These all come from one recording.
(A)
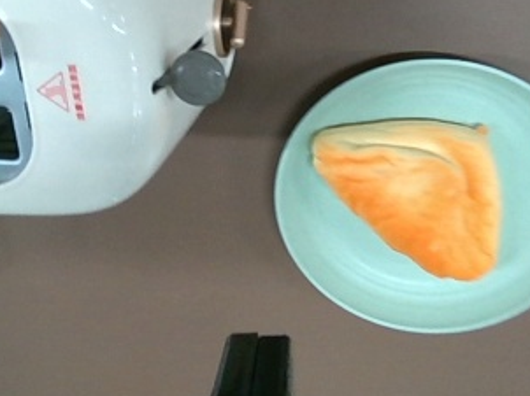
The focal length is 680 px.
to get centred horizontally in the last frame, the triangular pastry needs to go left.
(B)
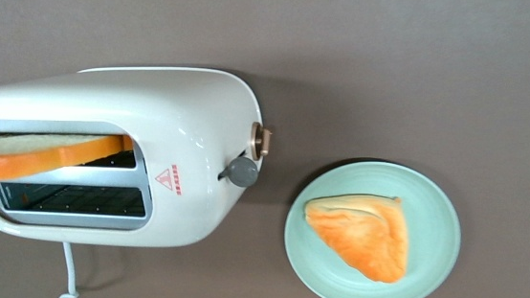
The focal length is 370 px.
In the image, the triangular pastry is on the right.
